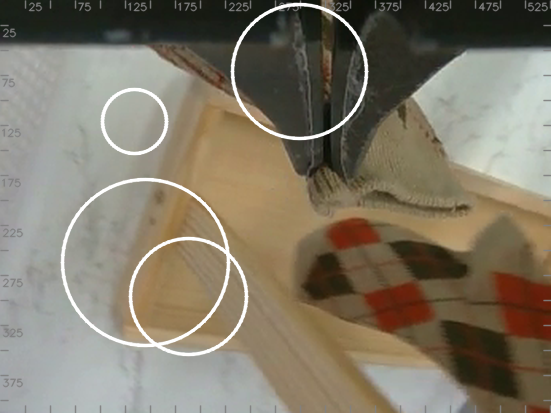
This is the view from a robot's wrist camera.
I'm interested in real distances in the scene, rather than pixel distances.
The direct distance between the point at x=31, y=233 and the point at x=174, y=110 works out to 15.9 cm.
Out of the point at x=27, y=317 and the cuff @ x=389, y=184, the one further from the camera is the point at x=27, y=317.
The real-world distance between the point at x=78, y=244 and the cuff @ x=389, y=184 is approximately 44.7 cm.
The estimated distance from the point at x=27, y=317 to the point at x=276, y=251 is 24.0 cm.
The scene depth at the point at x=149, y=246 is 53.8 cm.
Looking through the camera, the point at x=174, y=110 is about 54.3 cm away.
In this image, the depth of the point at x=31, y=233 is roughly 53.6 cm.
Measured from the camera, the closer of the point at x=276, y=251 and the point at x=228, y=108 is the point at x=228, y=108.
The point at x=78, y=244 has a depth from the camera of 55.7 cm.
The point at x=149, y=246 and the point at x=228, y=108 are 13.6 cm apart.
